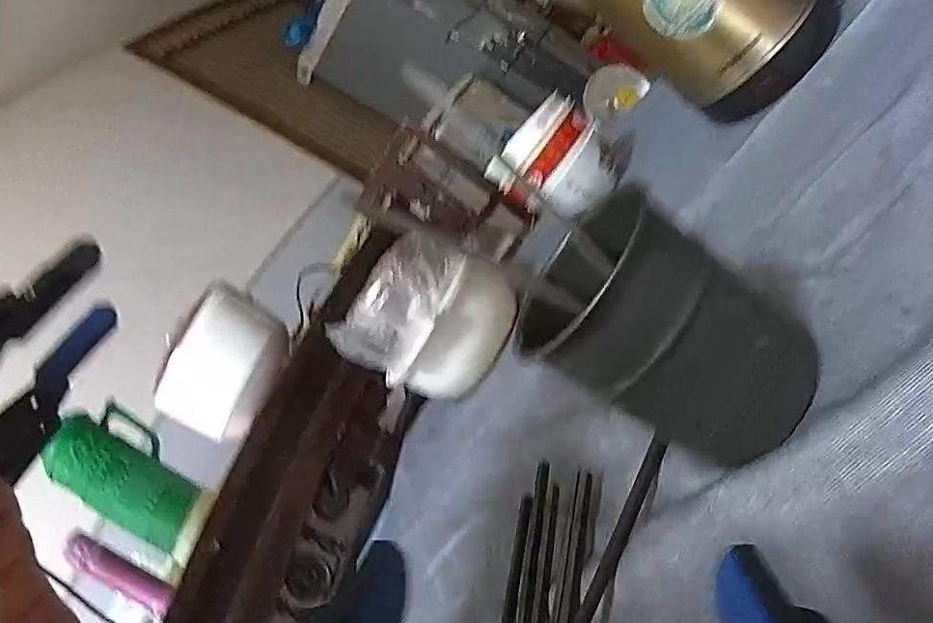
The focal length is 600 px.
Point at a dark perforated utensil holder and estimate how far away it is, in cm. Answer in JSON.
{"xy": [672, 341], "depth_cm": 19.8}
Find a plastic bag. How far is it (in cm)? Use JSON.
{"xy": [409, 289], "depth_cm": 58.9}
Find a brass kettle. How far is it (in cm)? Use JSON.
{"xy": [726, 10], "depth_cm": 33.6}
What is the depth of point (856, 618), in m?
0.16
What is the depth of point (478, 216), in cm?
170.6
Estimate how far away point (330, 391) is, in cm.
78.3
